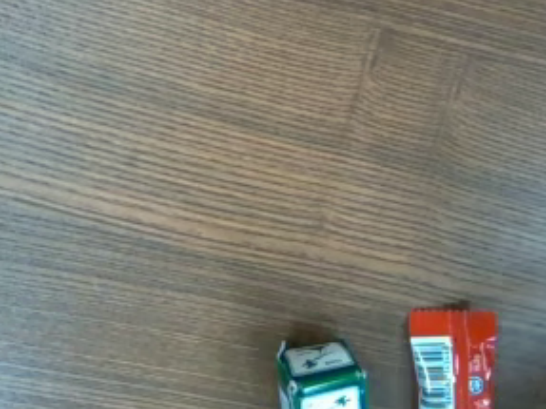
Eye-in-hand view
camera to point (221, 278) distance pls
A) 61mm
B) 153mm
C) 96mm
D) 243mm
D
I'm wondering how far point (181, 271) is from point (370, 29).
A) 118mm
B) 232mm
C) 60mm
A
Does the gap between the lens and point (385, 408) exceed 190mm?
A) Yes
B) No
A
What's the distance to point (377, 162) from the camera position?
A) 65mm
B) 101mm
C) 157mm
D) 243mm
D
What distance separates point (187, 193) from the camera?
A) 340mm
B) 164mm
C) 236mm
C
